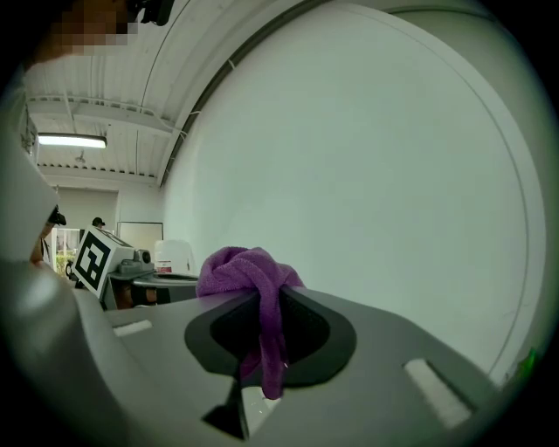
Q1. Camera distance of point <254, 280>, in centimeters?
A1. 9.5 centimeters

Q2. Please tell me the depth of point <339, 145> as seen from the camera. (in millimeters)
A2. 300 millimeters

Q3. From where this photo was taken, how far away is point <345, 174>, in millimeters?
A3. 291 millimeters

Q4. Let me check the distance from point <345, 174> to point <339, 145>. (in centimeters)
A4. 8.5 centimeters

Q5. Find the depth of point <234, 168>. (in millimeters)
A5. 573 millimeters

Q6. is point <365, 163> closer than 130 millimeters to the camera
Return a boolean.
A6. false

